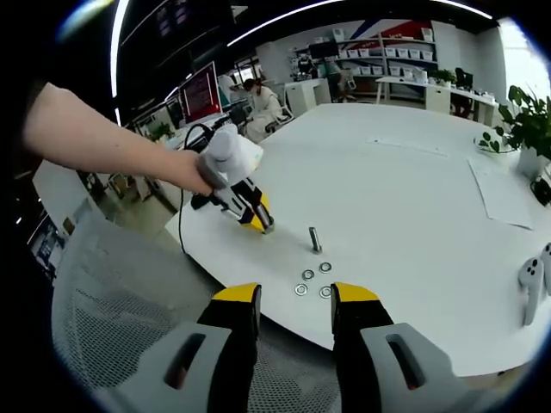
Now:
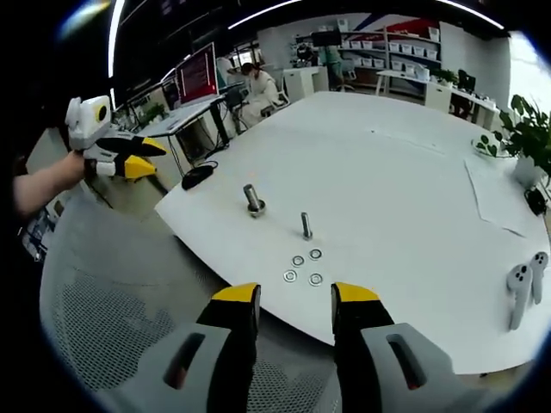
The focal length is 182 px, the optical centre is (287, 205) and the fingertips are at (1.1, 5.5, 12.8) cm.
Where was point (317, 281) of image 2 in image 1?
[327, 293]
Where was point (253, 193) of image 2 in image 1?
[262, 209]
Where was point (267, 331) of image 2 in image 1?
[281, 345]
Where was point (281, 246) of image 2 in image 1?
[290, 261]
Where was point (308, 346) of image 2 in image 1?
[322, 358]
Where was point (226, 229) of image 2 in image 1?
[237, 246]
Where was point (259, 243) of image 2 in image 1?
[269, 259]
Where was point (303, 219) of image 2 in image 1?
[311, 234]
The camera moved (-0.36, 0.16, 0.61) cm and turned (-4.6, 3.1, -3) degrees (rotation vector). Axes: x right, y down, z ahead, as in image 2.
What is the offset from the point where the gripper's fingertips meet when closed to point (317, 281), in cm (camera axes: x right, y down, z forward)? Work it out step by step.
In image 1: (327, 293)
Lens distortion: small
Without the rotation = (327, 293) rotated by (4.6, -3.1, 3) degrees = (312, 276)
Shift in x = 312 − 317 = -5 px, too small to triangulate
Depth ≈ 24.7 cm
Right of the camera ≈ 4.3 cm
Down from the camera ≈ 11.1 cm
From the fingertips = (right, down, depth) − fingertips = (4.3, 11.1, 24.7) − (1.1, 5.5, 12.8) = (3.2, 5.6, 11.9) cm
Between the fingers? no
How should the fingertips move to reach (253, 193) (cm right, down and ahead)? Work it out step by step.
In image 1: (262, 209)
Lens distortion: small
Without the rotation = (262, 209) rotated by (4.6, -3.1, 3) degrees = (252, 193)
Shift in x = 252 − 253 = -1 px, too small to triangulate
Depth ≈ 32.5 cm
Right of the camera = (x − centre x) × depth ÷ focal length = (253 − 287) × 32.5 ÷ 182 = -6.1 cm
Down from the camera = (y − centre y) × depth ÷ focal length = (193 − 205) × 32.5 ÷ 182 = -2.1 cm
From the fingertips = (right, down, depth) − fingertips = (-6.1, -2.1, 32.5) − (1.1, 5.5, 12.8) = (-7.2, -7.6, 19.7) cm
Between the fingers? no
